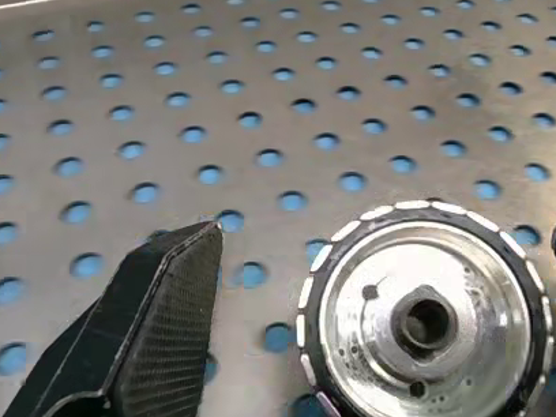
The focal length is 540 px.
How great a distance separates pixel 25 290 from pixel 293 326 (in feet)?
0.184

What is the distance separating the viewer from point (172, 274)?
0.081m

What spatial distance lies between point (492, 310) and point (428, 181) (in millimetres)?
54

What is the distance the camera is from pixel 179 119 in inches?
5.80

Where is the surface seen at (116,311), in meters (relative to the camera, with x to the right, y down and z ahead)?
(-0.021, 0.014, 0.073)

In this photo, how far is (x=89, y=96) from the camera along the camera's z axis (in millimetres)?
154

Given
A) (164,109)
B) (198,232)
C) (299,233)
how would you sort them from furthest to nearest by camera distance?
(164,109), (299,233), (198,232)

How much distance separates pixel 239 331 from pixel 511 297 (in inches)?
2.08

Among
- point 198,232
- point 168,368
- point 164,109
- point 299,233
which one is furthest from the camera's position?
point 164,109

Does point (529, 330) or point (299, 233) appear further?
point (299, 233)

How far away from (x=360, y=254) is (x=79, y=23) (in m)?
0.135

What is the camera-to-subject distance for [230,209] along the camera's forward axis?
5.07 inches

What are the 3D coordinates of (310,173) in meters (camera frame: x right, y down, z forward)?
(0.008, -0.009, 0.135)

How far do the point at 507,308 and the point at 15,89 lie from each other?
14.1 cm

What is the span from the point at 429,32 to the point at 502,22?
0.094 feet

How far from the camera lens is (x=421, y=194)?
13.2 centimetres

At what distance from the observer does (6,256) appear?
0.396 ft

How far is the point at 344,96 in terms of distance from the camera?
15.7 centimetres

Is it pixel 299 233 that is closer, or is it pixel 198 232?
pixel 198 232

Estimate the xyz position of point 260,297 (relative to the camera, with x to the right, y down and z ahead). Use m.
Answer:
(-0.003, 0.019, 0.114)

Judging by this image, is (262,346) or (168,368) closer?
(168,368)

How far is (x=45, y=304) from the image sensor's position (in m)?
0.114

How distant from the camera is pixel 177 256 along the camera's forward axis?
8.6 cm
